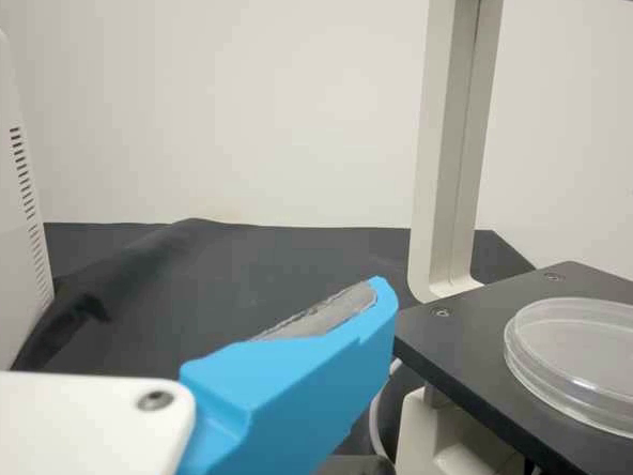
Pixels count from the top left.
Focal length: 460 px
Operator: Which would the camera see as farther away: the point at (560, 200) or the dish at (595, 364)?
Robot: The point at (560, 200).
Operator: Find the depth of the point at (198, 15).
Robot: The point at (198, 15) sits about 933 millimeters away.
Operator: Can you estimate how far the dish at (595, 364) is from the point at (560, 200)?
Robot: About 822 millimeters.
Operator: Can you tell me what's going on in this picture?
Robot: A blue gripper finger on a white mount is in front of a black cloth-covered surface, with a clear round dish on a dark platform to the right and a pale upright post behind it.
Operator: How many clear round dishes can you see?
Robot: There is one clear round dish.
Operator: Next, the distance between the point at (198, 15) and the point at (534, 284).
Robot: Around 874 millimeters, point to point.
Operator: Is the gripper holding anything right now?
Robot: No, the gripper doesn't appear to be holding anything.
